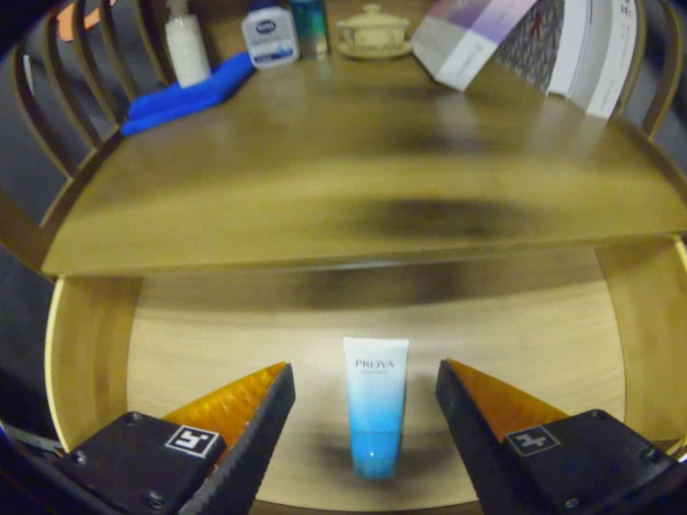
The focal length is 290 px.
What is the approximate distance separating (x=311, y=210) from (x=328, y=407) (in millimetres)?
151

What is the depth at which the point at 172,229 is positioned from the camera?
0.469 feet

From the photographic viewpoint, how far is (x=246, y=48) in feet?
0.89

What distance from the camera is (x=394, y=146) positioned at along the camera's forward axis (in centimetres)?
15.7

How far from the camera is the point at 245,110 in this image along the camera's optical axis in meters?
0.21

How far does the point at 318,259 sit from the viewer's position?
0.12 metres

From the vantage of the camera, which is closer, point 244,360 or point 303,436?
point 303,436

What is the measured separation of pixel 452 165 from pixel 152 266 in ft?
0.57

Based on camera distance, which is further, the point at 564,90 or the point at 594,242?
the point at 564,90

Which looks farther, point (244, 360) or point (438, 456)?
point (244, 360)

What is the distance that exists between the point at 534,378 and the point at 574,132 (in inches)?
8.83

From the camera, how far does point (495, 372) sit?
6.85 inches

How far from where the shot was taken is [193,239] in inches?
5.37

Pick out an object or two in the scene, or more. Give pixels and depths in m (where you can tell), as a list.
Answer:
- open drawer (94, 348)
- tube (375, 403): 0.166 m
- tabletop (362, 166): 0.149 m

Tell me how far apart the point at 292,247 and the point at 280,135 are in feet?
0.35

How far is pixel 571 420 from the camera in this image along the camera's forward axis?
0.181ft

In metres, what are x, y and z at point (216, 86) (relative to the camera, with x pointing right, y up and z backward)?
(-0.133, 0.193, -0.223)

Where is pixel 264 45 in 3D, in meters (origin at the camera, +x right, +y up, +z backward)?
(-0.101, 0.279, -0.241)
